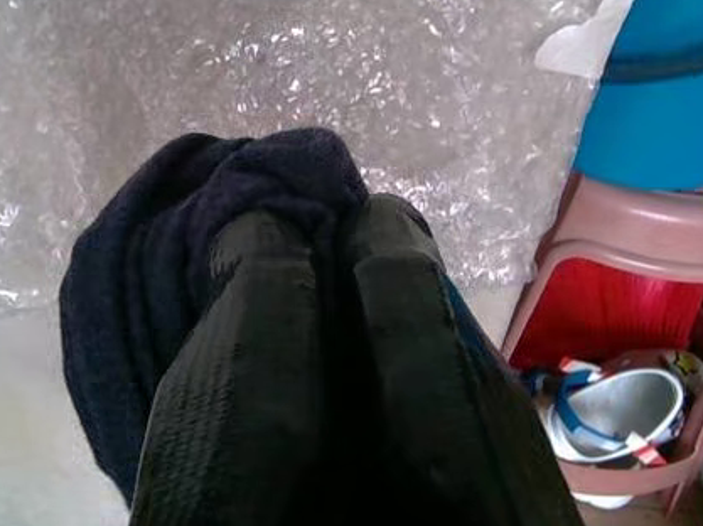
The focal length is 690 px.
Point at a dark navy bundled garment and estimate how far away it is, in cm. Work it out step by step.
Position in the image: (144, 295)
Edge pixels: (74, 407), (290, 131)
Apparent span = sqrt((290 - 74)**2 + (407 - 131)**2) = 350 px
Physical span ~ 5.7 cm
Distance from the camera = focal length * physical span / apparent span = 690 * 5.7 / 350 = 11.2 cm
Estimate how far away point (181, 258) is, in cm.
9.8
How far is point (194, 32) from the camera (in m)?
0.266
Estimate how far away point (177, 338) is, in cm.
9.8
